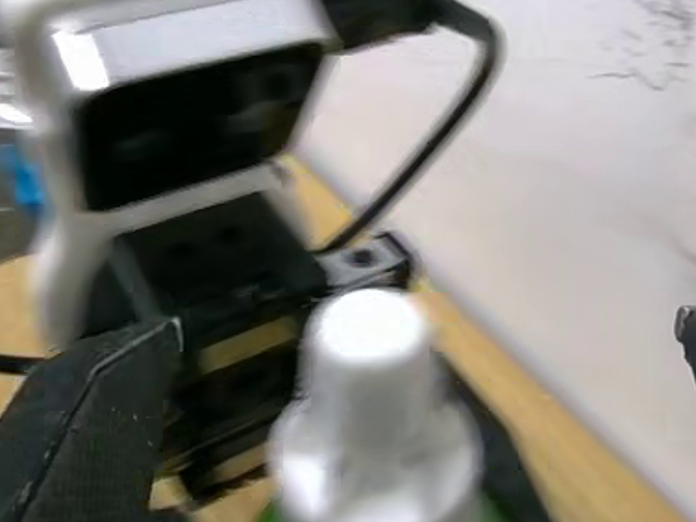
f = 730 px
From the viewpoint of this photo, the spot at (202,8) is 11 centimetres away.
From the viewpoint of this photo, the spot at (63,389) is 8 centimetres away.
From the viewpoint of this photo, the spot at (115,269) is 14 centimetres away.
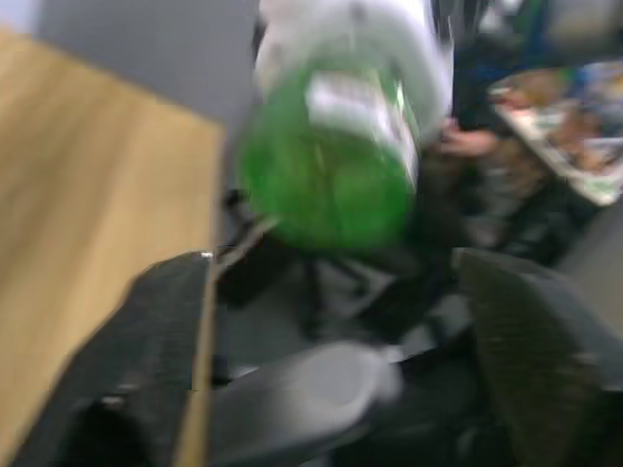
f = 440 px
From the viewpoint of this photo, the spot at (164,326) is 7 centimetres away.
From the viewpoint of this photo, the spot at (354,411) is 40 centimetres away.
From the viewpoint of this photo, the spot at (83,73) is 52 centimetres away.
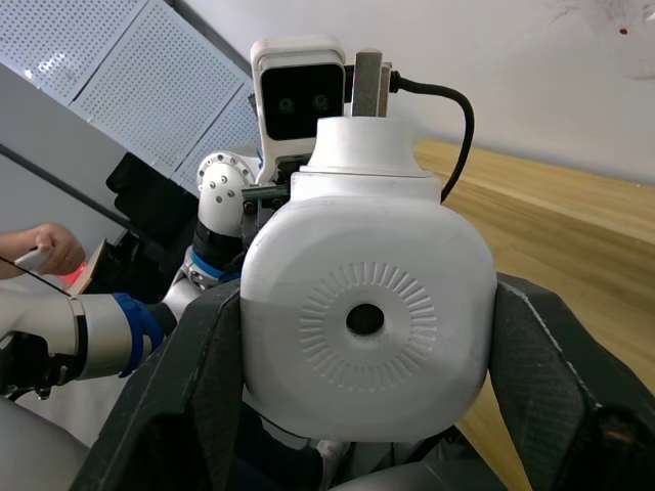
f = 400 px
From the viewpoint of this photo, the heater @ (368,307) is 9 centimetres away.
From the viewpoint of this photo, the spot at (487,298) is 9 centimetres away.
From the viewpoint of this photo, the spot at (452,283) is 9 centimetres away.
